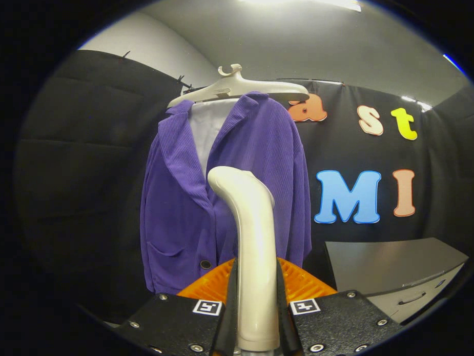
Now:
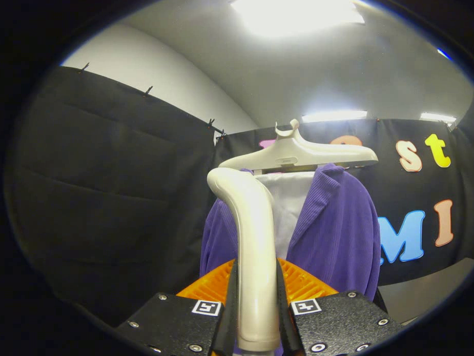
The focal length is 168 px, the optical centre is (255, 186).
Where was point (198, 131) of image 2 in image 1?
[167, 85]
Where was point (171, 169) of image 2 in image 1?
[135, 120]
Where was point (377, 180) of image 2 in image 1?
[333, 137]
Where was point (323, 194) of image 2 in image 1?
[242, 110]
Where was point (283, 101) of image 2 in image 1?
[258, 64]
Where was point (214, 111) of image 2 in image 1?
[185, 69]
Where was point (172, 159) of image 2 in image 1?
[137, 111]
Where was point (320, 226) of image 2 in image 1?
[237, 137]
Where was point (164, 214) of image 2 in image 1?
[125, 161]
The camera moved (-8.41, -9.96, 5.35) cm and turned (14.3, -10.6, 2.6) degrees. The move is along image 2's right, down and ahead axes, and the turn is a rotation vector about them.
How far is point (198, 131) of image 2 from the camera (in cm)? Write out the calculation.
Match in image 1: (167, 85)
Lens distortion: too large to triangulate
Estimated depth ≈ 113.5 cm
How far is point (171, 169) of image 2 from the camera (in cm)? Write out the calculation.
Match in image 1: (135, 120)
Lens distortion: too large to triangulate
Estimated depth ≈ 86.1 cm
